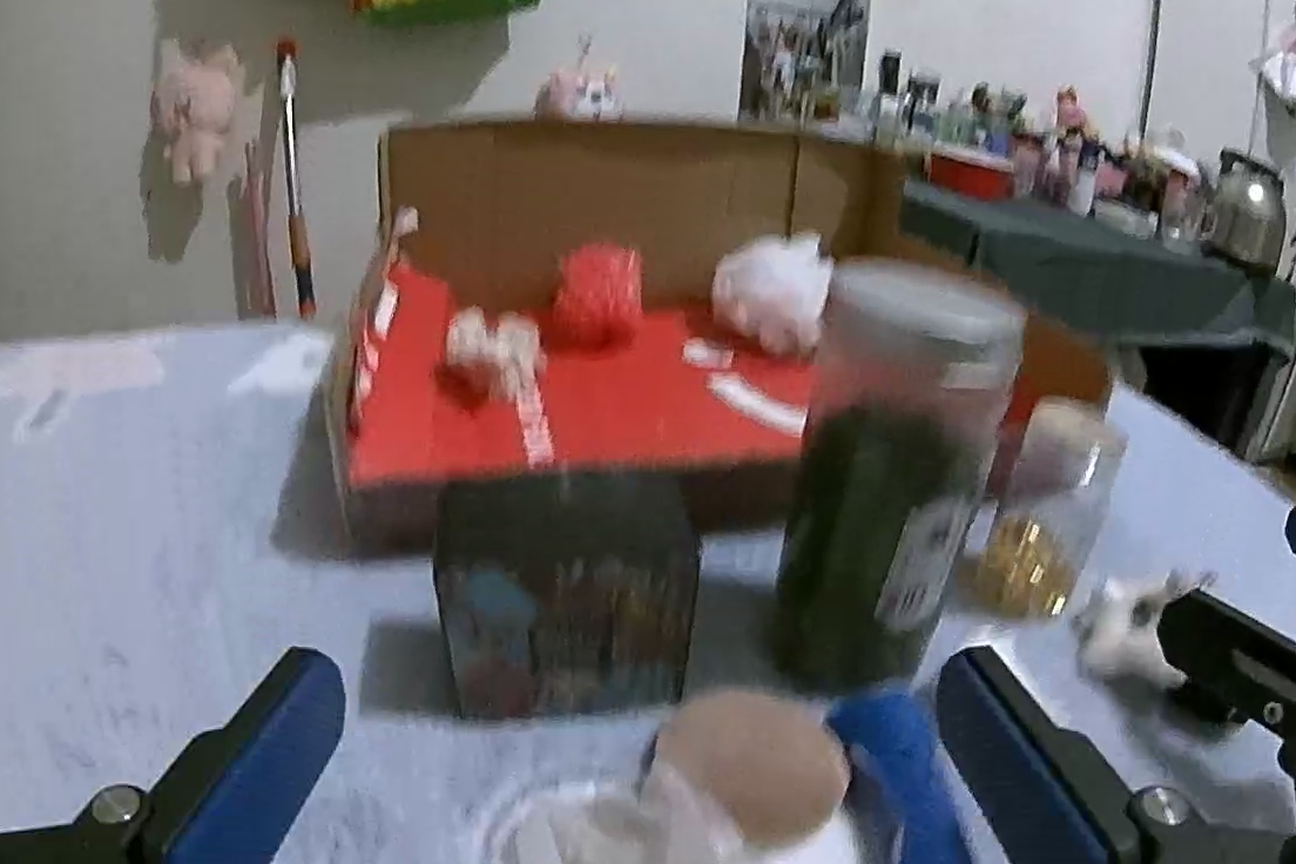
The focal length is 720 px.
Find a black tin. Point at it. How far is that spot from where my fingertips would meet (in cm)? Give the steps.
Where the fingertips would meet: pixel (637, 635), depth ≈ 13.1 cm
Black tin: pixel (567, 596), depth ≈ 17.9 cm
Forward = object depth − fingertip depth = 17.9 − 13.1 = 4.8 cm
Right of the fingertips ≈ -1.8 cm
Down from the fingertips ≈ 0.3 cm
Total distance = √(forward² + right² + down²) = √(4.8² + (-1.8)² + 0.3²) = 5.1 cm
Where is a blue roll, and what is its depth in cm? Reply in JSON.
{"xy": [908, 796], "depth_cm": 16.5}
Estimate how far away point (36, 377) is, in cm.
36.4
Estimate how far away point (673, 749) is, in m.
0.184
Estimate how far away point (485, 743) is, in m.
0.191
